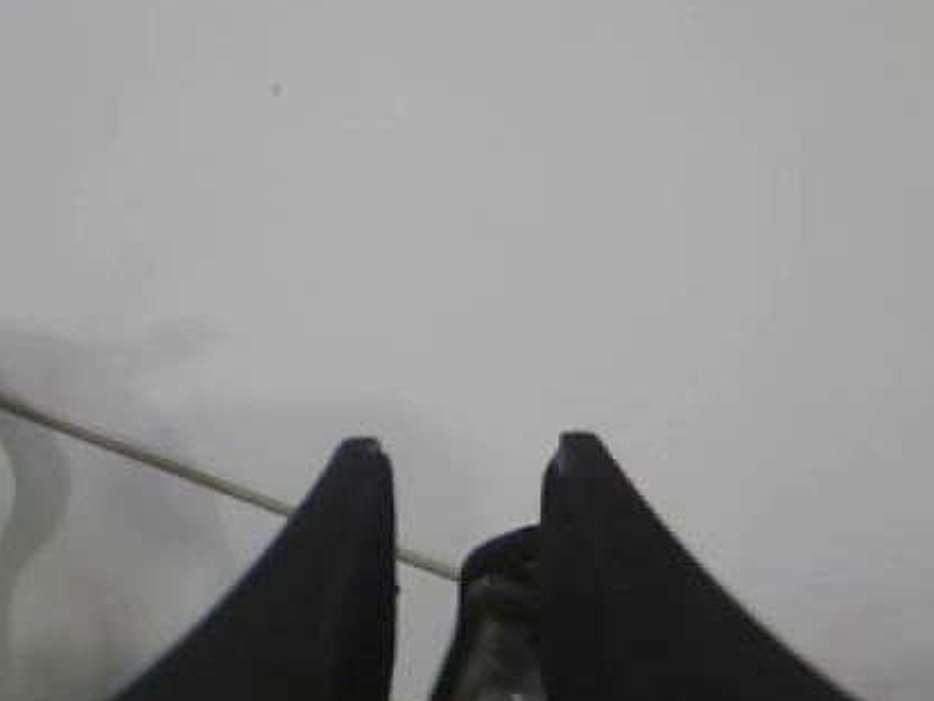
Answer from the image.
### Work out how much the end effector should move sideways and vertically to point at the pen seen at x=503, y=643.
0.5 cm right, 2.9 cm down

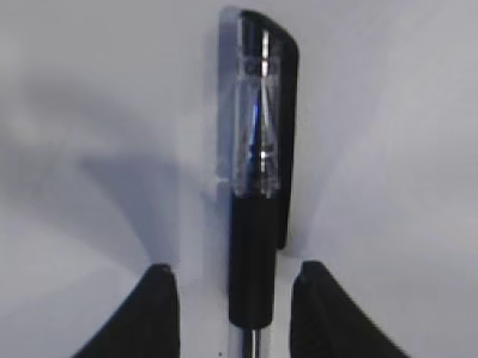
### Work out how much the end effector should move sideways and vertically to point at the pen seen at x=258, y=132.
0.6 cm right, 2.8 cm up

